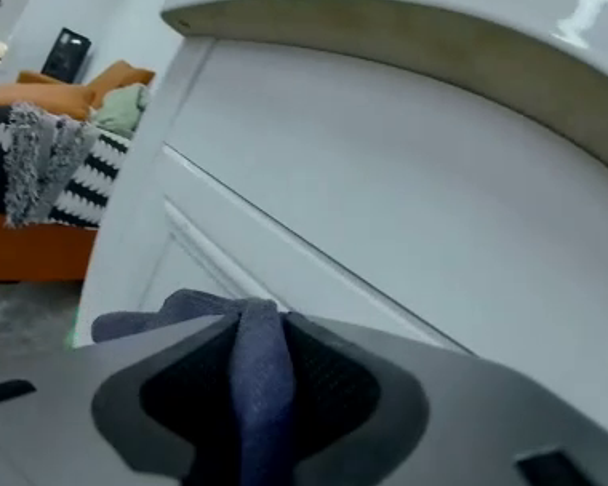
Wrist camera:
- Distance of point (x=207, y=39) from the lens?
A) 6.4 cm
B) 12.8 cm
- B)
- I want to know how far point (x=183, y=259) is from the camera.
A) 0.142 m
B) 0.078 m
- A)
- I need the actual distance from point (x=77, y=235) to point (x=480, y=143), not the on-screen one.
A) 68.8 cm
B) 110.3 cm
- A)
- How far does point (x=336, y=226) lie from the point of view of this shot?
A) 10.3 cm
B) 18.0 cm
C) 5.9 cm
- A)
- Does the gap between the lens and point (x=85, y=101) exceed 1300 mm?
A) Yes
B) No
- B)
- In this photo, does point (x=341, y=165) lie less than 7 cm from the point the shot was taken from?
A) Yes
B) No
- B)
